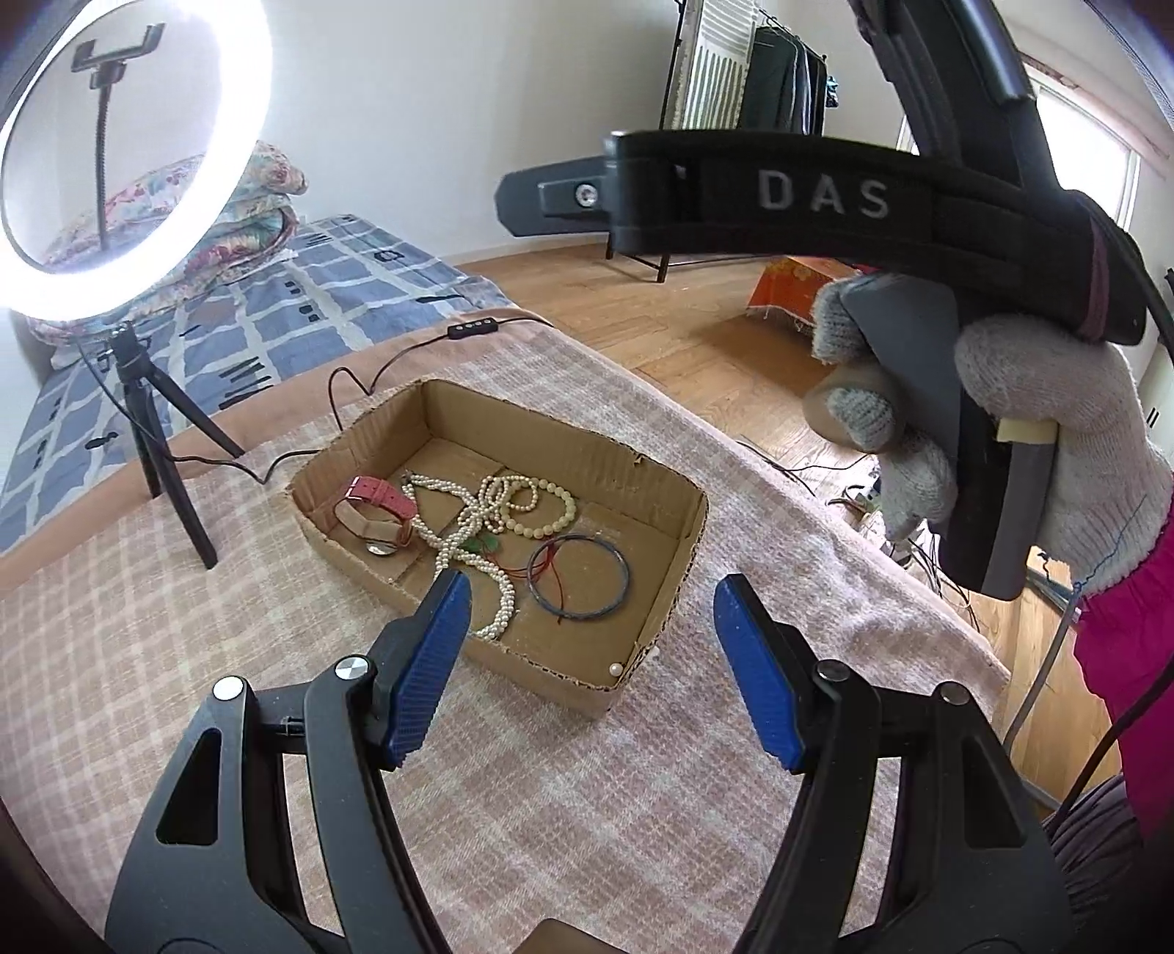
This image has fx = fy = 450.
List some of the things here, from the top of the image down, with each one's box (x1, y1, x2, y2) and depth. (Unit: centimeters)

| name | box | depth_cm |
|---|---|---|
| cardboard box | [287, 380, 707, 718] | 34.0 |
| pearl necklace | [403, 473, 575, 641] | 33.2 |
| red strap watch | [335, 476, 418, 556] | 29.3 |

